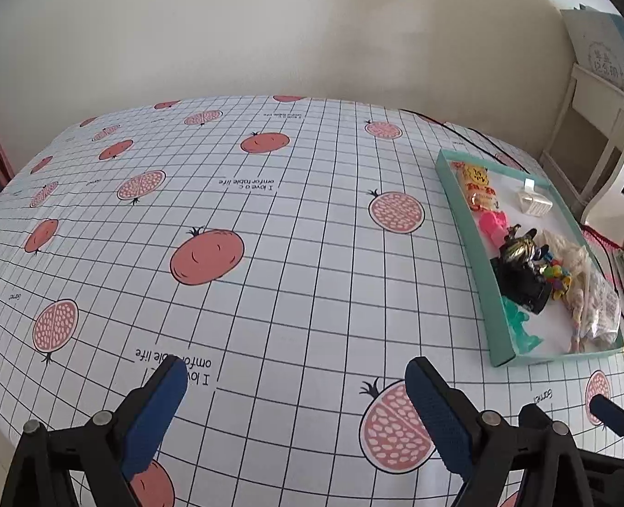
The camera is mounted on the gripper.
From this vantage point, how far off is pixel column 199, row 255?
Roughly 0.241 m.
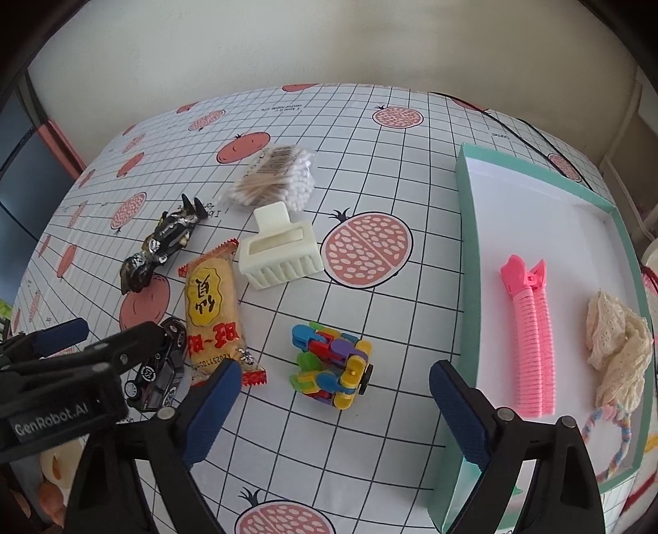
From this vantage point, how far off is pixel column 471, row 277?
Roughly 0.141 m.
